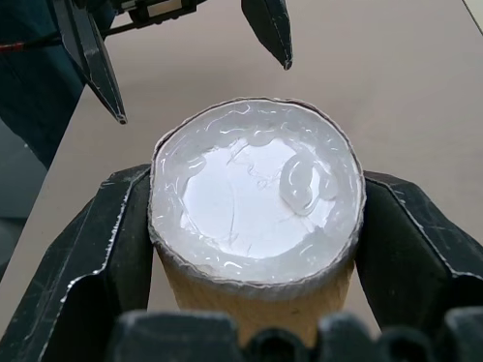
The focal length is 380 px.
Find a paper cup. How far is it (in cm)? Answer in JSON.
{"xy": [258, 184], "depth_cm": 9.0}
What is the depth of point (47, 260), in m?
0.06
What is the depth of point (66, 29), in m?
0.16
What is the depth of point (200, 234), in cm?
8.2
